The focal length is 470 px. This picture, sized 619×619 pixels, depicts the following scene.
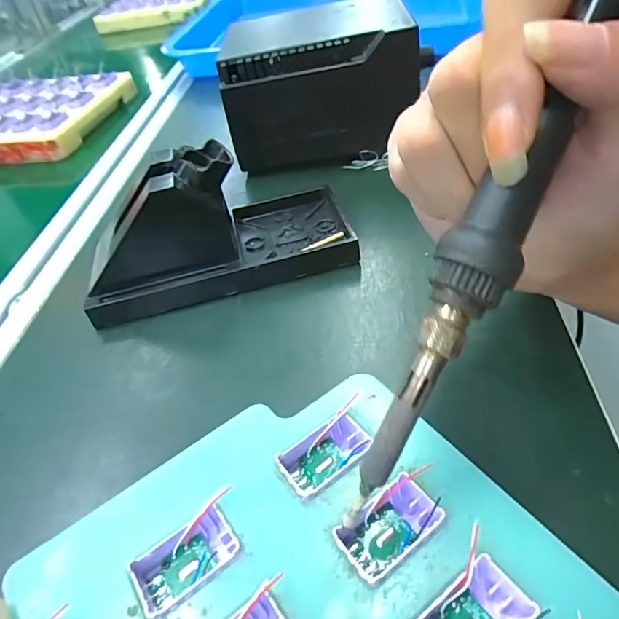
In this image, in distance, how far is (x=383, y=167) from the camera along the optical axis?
0.356 metres

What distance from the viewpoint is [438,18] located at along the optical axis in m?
0.697

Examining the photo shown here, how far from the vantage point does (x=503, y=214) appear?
12.1 centimetres

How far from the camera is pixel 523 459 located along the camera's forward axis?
0.187 metres

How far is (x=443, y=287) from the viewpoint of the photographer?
126 millimetres

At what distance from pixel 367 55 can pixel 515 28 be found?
22.7 cm

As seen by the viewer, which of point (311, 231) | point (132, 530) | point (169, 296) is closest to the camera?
point (132, 530)

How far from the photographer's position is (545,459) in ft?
0.605

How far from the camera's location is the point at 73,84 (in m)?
0.557

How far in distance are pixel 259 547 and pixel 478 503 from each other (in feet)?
0.229

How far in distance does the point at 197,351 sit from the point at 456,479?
0.486 ft

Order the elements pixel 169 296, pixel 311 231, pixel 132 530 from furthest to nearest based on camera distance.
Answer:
pixel 311 231 → pixel 169 296 → pixel 132 530

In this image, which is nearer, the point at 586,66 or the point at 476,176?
the point at 586,66

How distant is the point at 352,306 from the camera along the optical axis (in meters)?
0.259

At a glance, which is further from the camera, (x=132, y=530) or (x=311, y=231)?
(x=311, y=231)

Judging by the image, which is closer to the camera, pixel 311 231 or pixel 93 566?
pixel 93 566

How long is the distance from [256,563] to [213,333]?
136mm

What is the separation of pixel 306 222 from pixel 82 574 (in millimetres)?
225

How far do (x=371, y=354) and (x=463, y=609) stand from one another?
11.8cm

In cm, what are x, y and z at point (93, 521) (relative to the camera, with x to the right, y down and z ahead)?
(-7.3, 7.1, 15.9)

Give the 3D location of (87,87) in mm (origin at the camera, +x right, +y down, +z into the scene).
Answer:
(-257, -256, 545)

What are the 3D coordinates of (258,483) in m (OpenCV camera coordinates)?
(-0.017, 0.059, 0.160)

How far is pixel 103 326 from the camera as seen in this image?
0.271 meters
